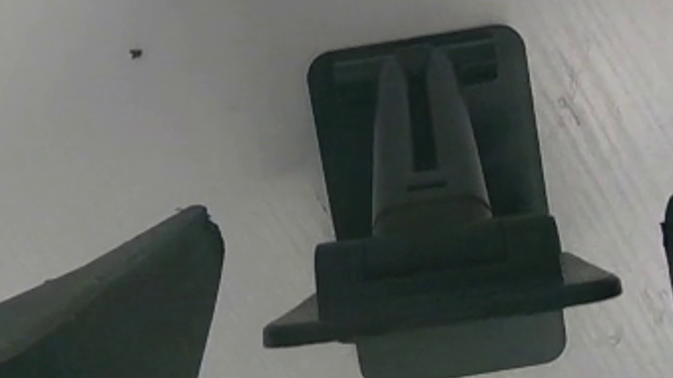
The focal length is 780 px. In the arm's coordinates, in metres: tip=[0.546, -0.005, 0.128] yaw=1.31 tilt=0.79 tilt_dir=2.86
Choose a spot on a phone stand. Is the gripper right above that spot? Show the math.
Phone stand: pixel (427, 114)
Where the gripper would land: (441, 204)
Gap right in the picture: about -0.004 m
Gap up in the picture: about 0.015 m
Picture right, in the arm's axes = (cos(yaw), sin(yaw)) = (cos(1.31), sin(1.31)) = (0.258, 0.966)
Picture up, in the arm's axes = (-sin(yaw), cos(yaw)) = (-0.966, 0.258)
Move = gap right * picture right + gap up * picture up = -0.004 * (0.258, 0.966) + 0.015 * (-0.966, 0.258) = (-0.016, 0.000) m
Target = tip + move = (0.546, -0.005) + (-0.016, 0.000) = (0.530, -0.005) m
Length of the move = sqrt((-0.016)^2 + 0.000^2) = 0.016 m
Lined up (within 0.02 m)? 0.016 < 0.02, so yes
